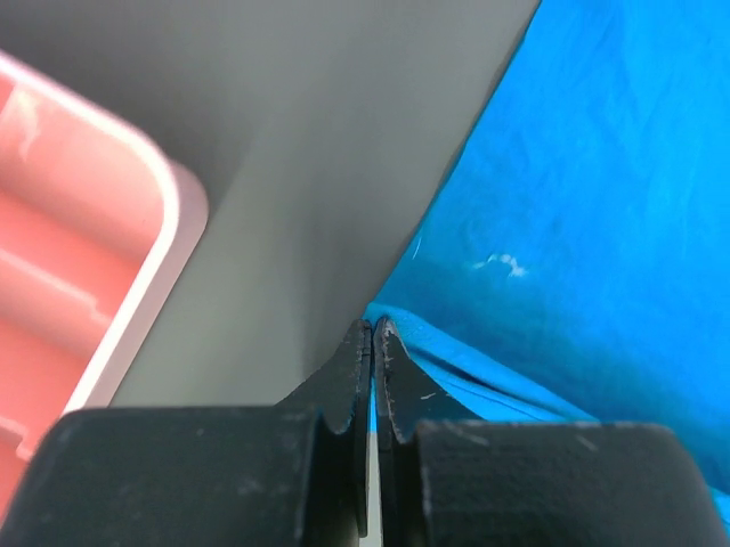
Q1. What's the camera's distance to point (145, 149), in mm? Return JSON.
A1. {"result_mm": 146}

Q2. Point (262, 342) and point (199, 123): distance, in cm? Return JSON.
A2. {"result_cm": 12}

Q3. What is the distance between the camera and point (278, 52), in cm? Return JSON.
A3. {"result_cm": 22}

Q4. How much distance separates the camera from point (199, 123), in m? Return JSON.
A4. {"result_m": 0.22}

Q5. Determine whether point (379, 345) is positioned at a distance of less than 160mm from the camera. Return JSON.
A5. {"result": true}

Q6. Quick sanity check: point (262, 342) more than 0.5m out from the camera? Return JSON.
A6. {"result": false}

